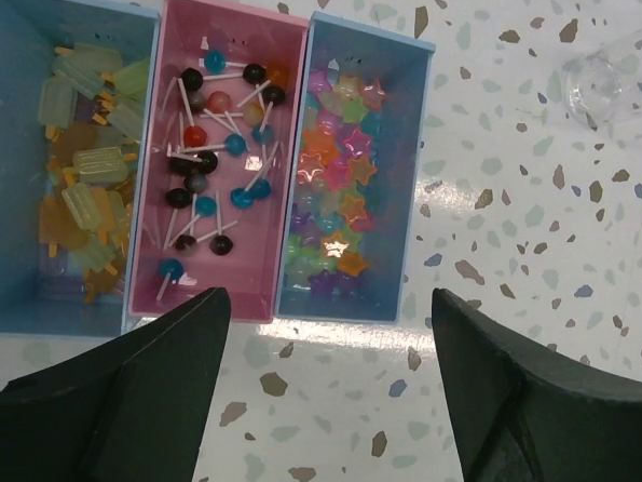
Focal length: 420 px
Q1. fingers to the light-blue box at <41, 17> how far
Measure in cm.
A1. 21.2 cm

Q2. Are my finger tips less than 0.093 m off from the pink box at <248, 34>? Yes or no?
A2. no

